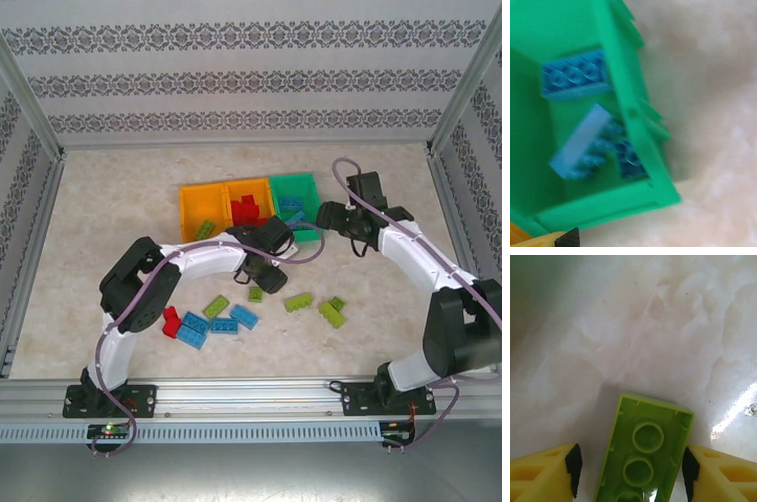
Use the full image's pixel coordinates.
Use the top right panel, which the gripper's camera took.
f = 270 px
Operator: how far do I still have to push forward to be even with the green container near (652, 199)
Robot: approx. 8.1 centimetres
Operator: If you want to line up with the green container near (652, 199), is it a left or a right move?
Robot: left
